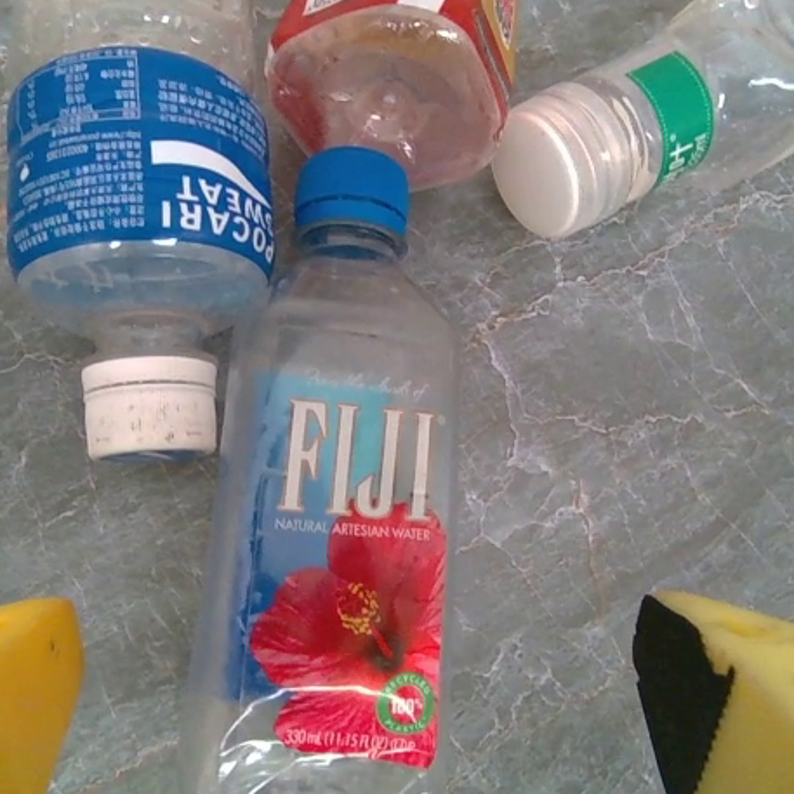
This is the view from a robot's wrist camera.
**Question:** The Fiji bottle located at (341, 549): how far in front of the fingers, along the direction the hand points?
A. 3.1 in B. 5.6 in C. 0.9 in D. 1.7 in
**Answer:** D

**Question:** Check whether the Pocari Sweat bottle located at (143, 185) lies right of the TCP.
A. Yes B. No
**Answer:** B

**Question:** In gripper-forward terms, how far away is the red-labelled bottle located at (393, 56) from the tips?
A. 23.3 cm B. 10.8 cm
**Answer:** B

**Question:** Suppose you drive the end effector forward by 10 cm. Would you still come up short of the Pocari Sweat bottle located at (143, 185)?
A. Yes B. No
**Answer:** B

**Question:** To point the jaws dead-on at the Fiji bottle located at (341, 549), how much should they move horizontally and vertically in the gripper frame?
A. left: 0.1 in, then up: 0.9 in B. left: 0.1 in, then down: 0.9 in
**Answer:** B

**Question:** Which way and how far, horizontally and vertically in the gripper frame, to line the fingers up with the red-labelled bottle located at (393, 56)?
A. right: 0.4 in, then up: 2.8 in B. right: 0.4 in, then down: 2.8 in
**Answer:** A

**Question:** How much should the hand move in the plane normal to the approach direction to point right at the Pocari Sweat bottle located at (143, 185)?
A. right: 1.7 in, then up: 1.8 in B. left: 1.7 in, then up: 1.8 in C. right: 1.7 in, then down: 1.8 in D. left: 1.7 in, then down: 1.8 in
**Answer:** B

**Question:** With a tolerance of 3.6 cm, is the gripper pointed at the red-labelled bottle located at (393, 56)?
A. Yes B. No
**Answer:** B

